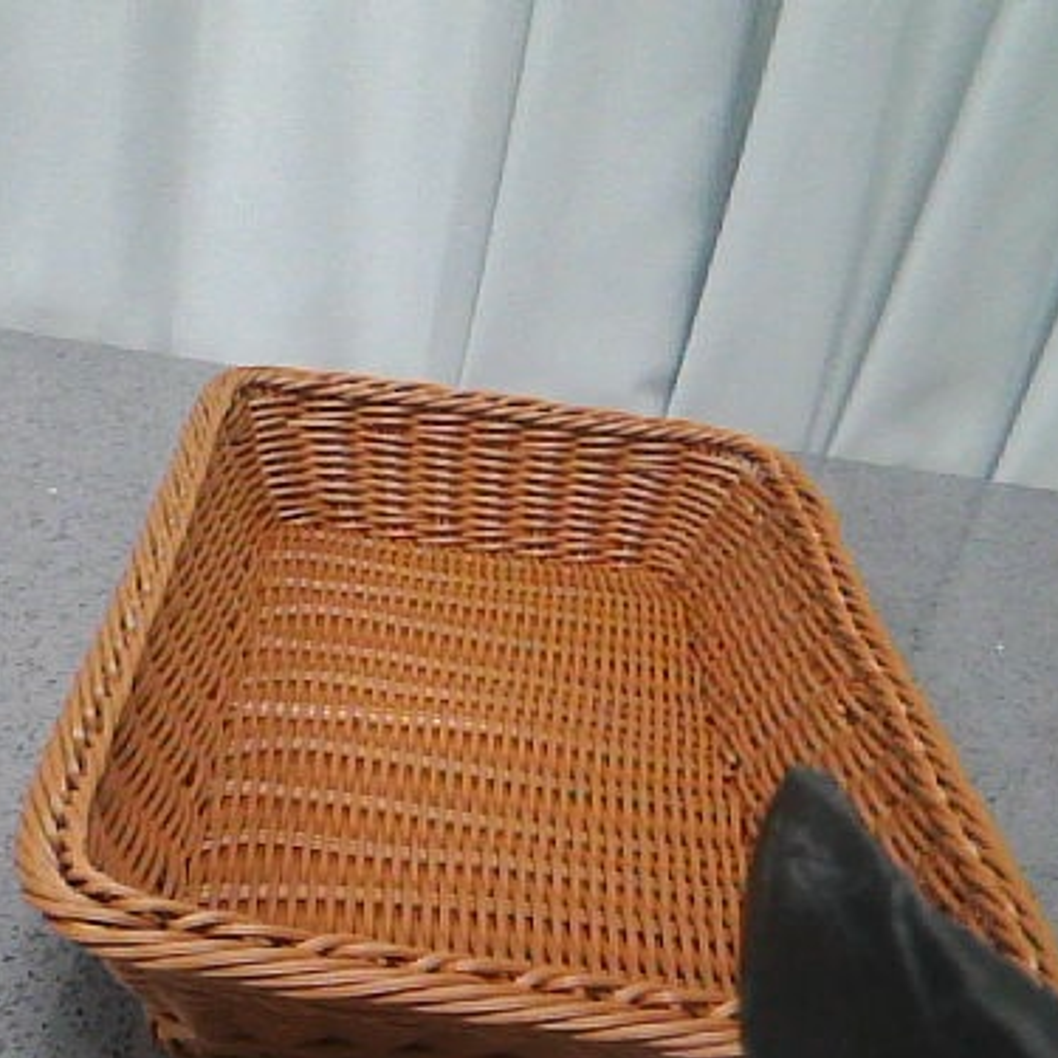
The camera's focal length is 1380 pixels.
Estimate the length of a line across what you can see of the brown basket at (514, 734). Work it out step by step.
Actual span: about 24.4 cm
Edge pixels: (69, 697), (979, 793)
Span in pixels = sqrt((979 - 69)^2 + (793 - 697)^2) = 915 px
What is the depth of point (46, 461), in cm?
61.5
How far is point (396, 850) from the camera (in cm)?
40.6
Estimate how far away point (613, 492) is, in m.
0.576
